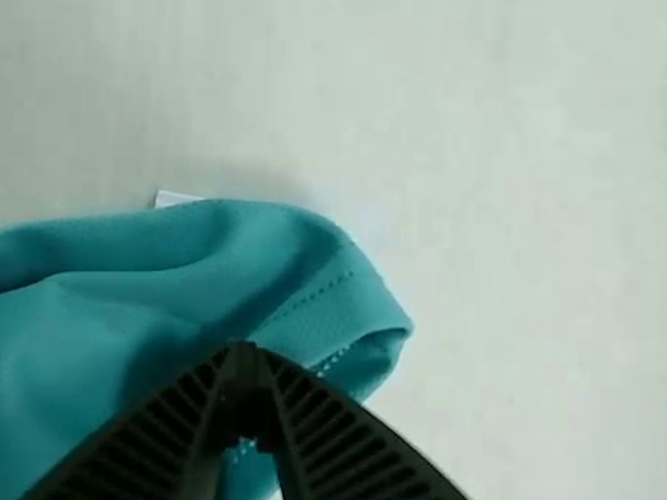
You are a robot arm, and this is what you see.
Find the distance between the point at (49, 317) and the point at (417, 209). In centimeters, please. 8.3
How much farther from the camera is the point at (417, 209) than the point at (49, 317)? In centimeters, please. 2.3
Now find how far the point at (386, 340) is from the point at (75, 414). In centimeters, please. 6.7
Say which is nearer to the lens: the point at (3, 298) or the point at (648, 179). point at (3, 298)
